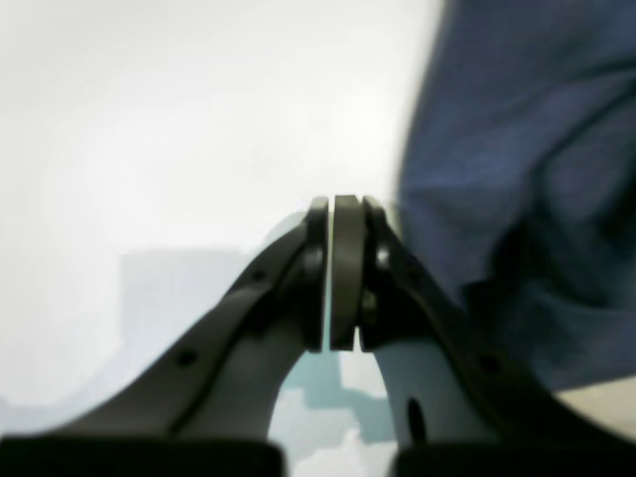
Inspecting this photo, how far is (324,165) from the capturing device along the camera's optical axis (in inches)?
5.65

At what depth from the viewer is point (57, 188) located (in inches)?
5.70

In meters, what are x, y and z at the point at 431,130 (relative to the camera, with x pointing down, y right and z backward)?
(-0.042, 0.045, -0.139)

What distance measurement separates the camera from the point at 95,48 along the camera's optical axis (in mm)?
143

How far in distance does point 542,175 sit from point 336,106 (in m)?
0.084

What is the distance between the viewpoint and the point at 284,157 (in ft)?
0.468

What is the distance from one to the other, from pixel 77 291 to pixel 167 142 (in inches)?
2.61

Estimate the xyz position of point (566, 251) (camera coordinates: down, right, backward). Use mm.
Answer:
(5, 97, -133)

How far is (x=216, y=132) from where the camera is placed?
0.141 metres

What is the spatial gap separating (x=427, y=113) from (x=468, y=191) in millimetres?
35

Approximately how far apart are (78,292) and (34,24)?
0.103 metres

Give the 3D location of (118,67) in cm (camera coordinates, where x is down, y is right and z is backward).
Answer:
(-6.4, -7.4, -14.1)

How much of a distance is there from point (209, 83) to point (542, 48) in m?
0.128

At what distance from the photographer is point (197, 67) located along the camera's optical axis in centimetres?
13.9

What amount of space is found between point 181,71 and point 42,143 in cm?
6.0

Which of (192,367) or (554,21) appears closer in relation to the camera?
(192,367)

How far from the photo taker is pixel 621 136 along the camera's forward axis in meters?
0.132

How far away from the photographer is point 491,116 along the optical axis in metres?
0.135

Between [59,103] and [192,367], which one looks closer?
[192,367]

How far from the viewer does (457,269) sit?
136 mm
